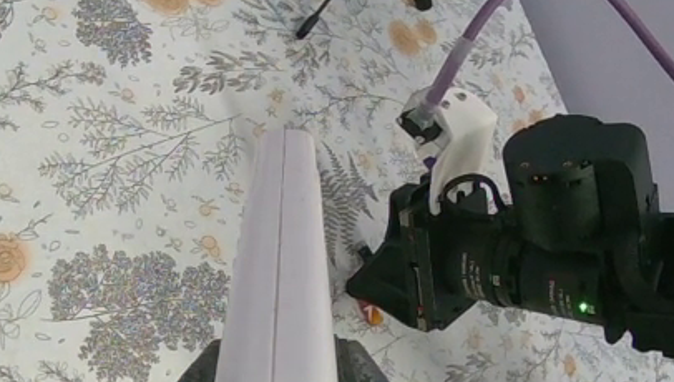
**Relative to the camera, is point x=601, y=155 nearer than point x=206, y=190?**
Yes

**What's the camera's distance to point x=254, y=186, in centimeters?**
It's about 15.6 cm away.

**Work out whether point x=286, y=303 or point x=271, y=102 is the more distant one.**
I'd go with point x=271, y=102.

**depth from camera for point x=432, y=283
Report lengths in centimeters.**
The camera is 46.6 cm from point x=432, y=283.

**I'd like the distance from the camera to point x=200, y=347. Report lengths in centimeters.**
Its depth is about 46.1 cm.

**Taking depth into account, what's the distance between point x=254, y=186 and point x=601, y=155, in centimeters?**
About 25.8 cm apart.

